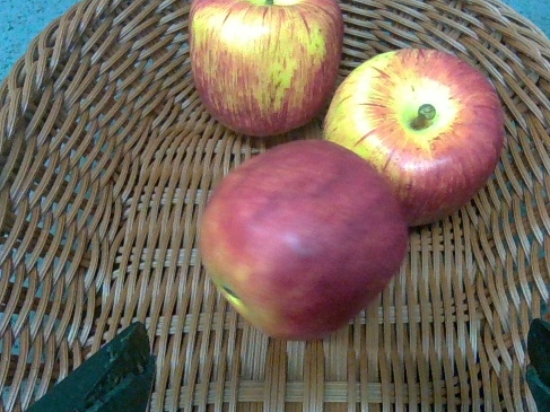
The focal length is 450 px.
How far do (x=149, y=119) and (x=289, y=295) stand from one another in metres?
0.145

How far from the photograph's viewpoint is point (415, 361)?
180 millimetres

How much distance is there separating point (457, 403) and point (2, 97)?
0.216 metres

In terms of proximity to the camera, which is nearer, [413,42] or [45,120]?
[45,120]

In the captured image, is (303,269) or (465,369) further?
(465,369)

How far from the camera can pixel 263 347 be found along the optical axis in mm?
181

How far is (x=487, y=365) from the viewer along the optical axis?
0.580 feet

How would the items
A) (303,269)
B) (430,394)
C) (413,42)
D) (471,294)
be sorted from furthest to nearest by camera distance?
(413,42) > (471,294) > (430,394) > (303,269)

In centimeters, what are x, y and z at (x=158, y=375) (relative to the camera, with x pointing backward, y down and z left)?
(-17.4, 6.6, 4.6)

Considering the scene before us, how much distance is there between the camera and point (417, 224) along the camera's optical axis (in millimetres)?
182

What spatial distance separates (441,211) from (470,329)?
55 millimetres

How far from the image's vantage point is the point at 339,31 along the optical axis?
0.196 m

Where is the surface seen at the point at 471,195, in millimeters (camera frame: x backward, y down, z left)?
(-171, -4, -76)

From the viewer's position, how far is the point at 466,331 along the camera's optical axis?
187mm

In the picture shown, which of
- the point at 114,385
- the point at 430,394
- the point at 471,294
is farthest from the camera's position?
the point at 471,294

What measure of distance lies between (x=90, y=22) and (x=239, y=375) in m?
0.167

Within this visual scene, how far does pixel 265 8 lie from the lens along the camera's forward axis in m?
0.182

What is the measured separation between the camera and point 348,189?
13.4 cm

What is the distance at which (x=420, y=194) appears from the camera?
16.4 cm

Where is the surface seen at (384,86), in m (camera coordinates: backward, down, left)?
(-0.169, -0.044, -0.041)

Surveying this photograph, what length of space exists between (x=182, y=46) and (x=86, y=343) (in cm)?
15.4

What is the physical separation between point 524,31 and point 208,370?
20.5 cm

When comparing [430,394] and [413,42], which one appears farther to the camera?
[413,42]
